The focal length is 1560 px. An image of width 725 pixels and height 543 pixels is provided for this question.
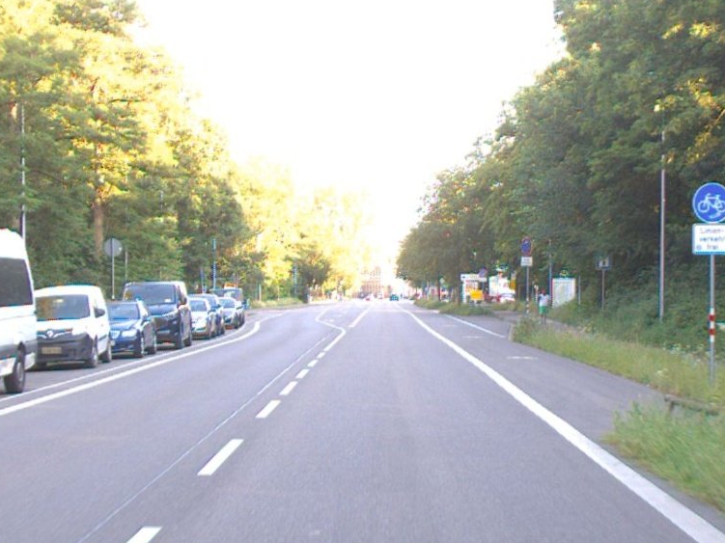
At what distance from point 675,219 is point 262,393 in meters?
41.5

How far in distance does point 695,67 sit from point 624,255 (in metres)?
23.9

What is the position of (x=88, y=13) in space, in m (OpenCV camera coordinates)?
(-11.37, -10.28, 65.44)

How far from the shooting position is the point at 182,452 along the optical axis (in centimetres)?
1394

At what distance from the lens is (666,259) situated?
51861mm

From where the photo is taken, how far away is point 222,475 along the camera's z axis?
1236cm

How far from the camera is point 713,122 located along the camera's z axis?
43708 millimetres

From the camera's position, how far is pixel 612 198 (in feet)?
202

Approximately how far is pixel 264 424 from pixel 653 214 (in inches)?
1858

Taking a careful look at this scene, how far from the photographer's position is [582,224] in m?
64.3

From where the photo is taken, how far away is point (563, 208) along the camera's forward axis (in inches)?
2733

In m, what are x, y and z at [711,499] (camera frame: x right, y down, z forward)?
(2.56, 1.59, 11.36)

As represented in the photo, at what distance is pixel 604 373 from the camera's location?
28.6 meters

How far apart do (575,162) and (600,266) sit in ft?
18.4

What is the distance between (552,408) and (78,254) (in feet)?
193

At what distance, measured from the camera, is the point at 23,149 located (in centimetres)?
5369

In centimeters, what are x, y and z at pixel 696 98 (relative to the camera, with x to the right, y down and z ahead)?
(859, -424, 3977)
